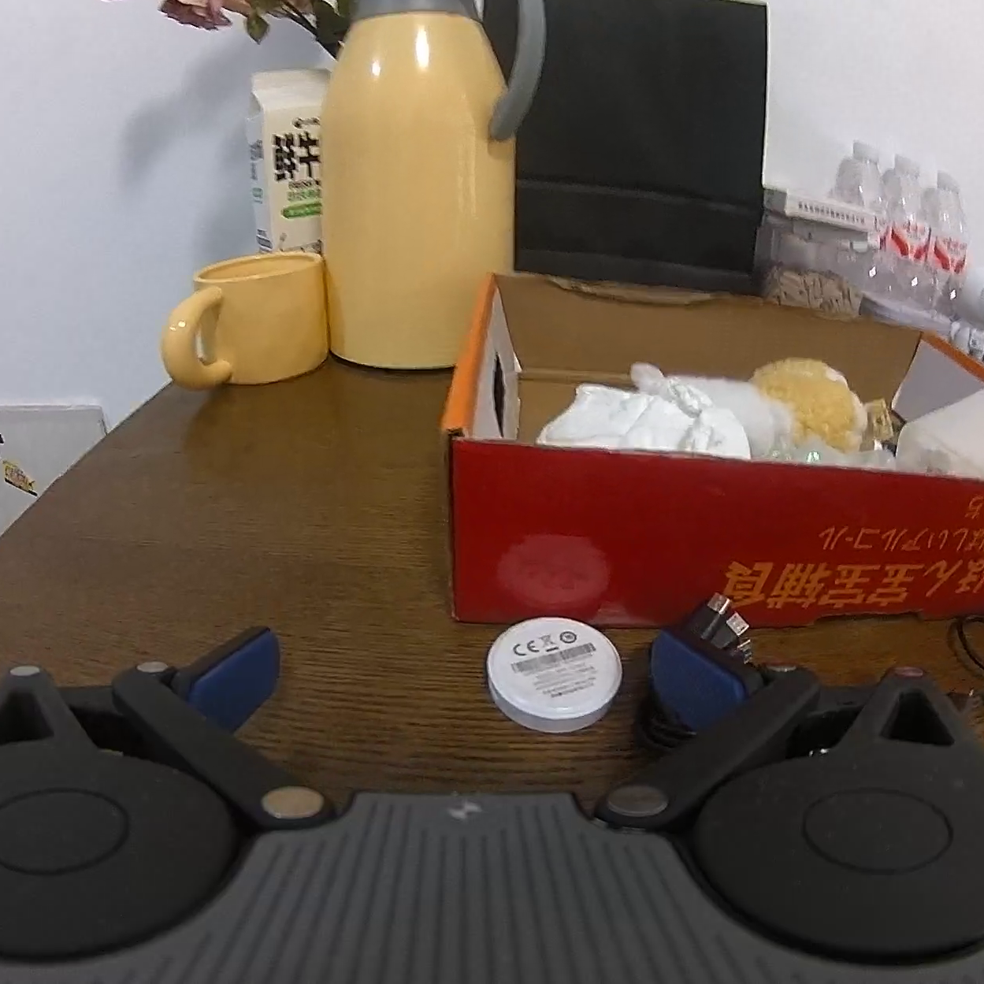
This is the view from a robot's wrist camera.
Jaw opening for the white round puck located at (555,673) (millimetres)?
It's about 40 millimetres across.
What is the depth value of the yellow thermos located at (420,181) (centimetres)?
Somewhere near 33.2 centimetres.
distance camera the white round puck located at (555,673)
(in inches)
6.5 inches.
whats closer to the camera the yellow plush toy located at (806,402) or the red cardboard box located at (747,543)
That's the red cardboard box.
